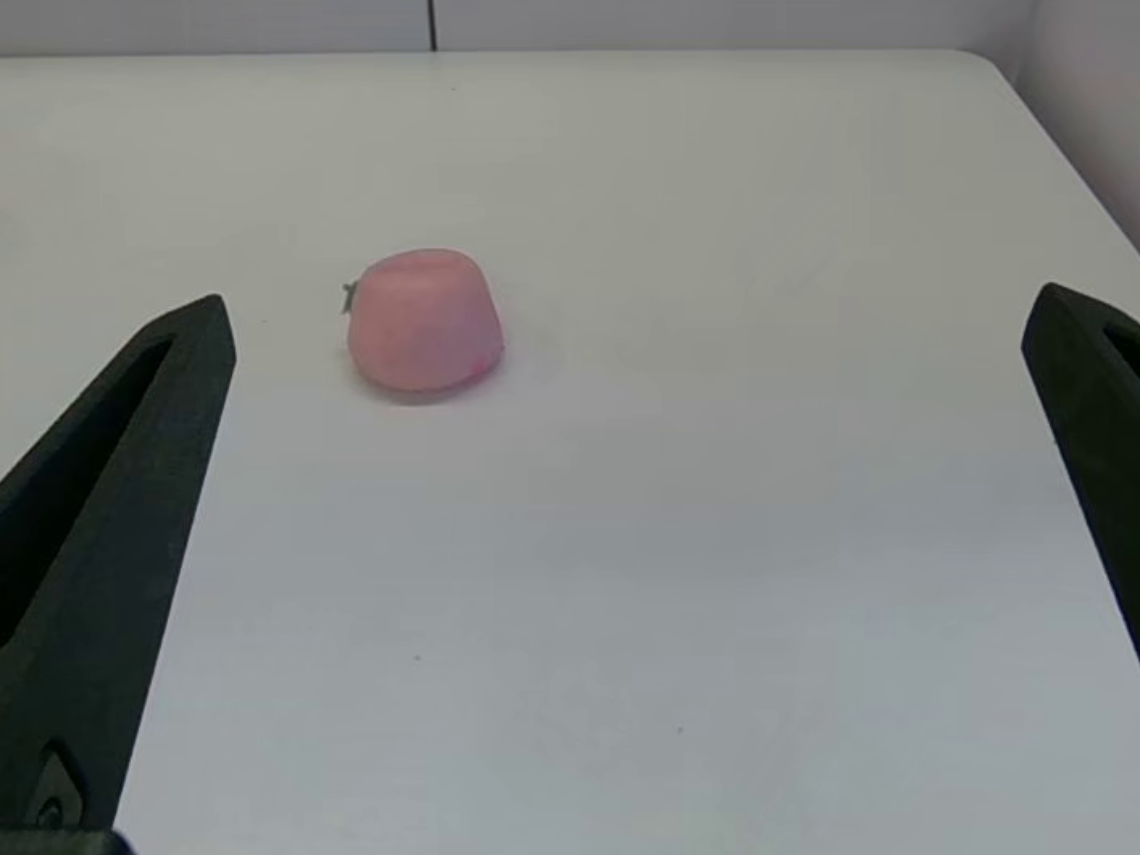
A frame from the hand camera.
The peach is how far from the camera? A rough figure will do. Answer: The peach sits 17 inches from the camera.
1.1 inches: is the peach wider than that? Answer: Yes
